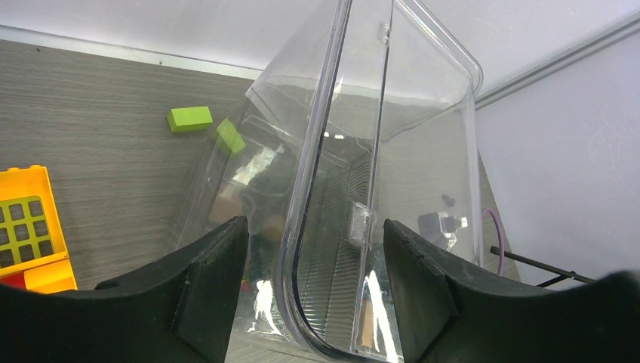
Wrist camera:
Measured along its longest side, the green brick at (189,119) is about 2.2 inches.
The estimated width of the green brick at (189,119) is 1.3 inches.
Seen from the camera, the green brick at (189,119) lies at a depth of 17.0 inches.
